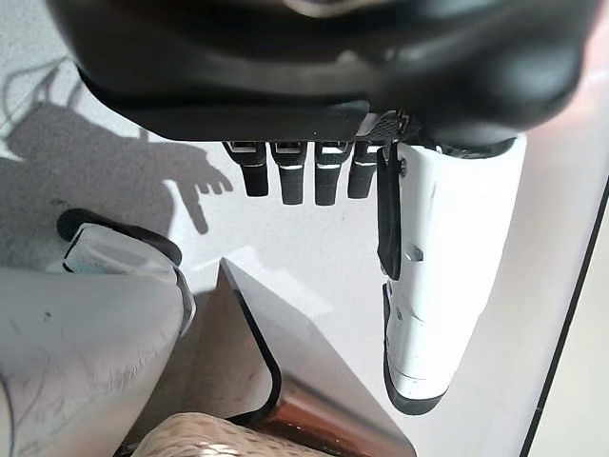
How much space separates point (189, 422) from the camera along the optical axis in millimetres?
227

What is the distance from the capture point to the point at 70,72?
0.44m

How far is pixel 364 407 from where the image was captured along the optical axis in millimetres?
382
